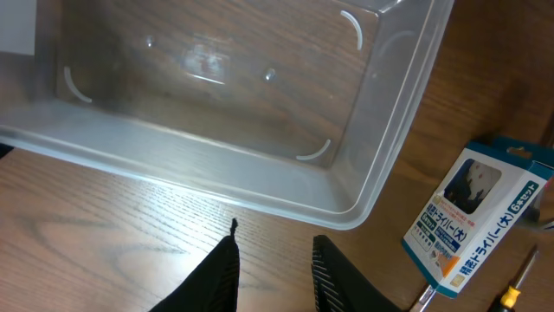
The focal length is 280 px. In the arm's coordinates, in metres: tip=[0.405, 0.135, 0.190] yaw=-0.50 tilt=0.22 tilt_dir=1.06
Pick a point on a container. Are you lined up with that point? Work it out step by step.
Container: pixel (237, 100)
Going straight down, the gripper lands at: (275, 147)
Error right in the picture ≈ -0.038 m
Error up in the picture ≈ 0.049 m
Picture right, in the arm's axes = (cos(yaw), sin(yaw)) = (cos(-0.50), sin(-0.50)) = (0.878, -0.479)
Picture up, in the arm's axes = (-sin(yaw), cos(yaw)) = (0.479, 0.878)
Move = error right · picture right + error up · picture up = -0.038 · (0.878, -0.479) + 0.049 · (0.479, 0.878) = (-0.010, 0.061) m
Goal = tip + move = (0.405, 0.135) + (-0.010, 0.061) = (0.395, 0.196) m
Distance to move = √((-0.010)² + 0.061²) = 0.062 m
Lined up (within 0.02 m)? 0.062 ≥ 0.02, so no
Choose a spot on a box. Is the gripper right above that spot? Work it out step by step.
Box: pixel (500, 172)
Going straight down, the gripper lands at: (275, 147)
Error right in the picture ≈ 0.188 m
Error up in the picture ≈ -0.008 m
Picture right, in the arm's axes = (cos(yaw), sin(yaw)) = (cos(-0.50), sin(-0.50)) = (0.878, -0.479)
Picture up, in the arm's axes = (-sin(yaw), cos(yaw)) = (0.479, 0.878)
Move = error right · picture right + error up · picture up = 0.188 · (0.878, -0.479) + (-0.008) · (0.479, 0.878) = (0.161, -0.097) m
Goal = tip + move = (0.405, 0.135) + (0.161, -0.097) = (0.566, 0.038) m
Distance to move = √(0.161² + (-0.097)²) = 0.188 m
Lined up (within 0.02 m)? 0.188 ≥ 0.02, so no
